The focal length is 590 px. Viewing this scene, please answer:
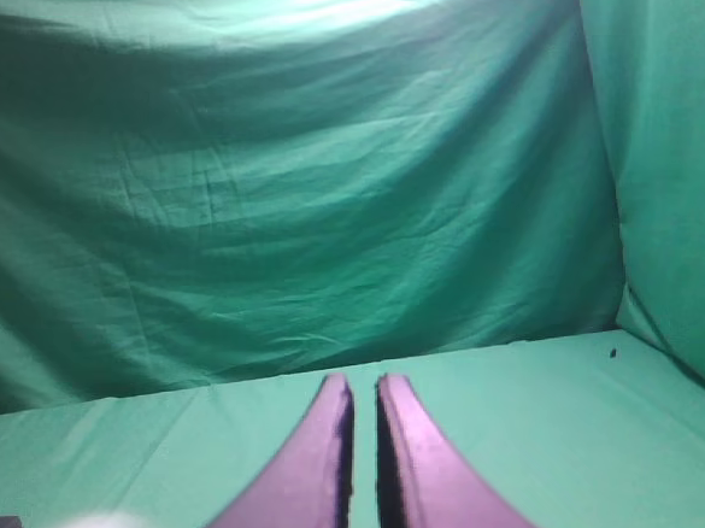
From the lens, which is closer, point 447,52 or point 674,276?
point 674,276

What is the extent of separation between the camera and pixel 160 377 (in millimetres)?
795

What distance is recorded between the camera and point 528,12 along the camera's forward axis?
0.605 m

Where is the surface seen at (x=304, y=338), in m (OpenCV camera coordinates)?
(-0.061, 0.094, 0.753)

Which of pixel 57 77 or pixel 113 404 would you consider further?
pixel 113 404

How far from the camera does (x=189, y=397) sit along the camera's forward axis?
751 millimetres

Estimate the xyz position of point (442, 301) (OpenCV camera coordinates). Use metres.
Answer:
(0.109, 0.046, 0.710)

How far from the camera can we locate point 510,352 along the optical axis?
67.4 cm

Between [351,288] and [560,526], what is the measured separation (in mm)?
376

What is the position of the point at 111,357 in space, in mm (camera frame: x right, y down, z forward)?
(-316, 122, 792)

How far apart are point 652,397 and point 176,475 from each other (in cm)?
44.6

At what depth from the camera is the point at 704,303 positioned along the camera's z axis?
51.3cm

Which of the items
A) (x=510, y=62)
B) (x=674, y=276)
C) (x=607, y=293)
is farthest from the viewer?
(x=607, y=293)

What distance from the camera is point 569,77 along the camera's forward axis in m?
0.634

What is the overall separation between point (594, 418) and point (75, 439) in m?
0.570

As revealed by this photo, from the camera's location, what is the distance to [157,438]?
0.661 metres

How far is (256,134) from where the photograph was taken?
67.4 cm

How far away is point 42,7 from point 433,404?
0.588m

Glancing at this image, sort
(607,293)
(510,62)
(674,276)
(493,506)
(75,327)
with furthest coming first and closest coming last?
(75,327) > (607,293) > (510,62) > (674,276) > (493,506)

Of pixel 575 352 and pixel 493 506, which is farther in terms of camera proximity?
pixel 575 352

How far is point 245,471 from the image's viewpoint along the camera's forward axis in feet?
1.829

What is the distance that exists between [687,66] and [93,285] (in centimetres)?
68.9

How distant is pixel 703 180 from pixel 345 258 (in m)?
0.380
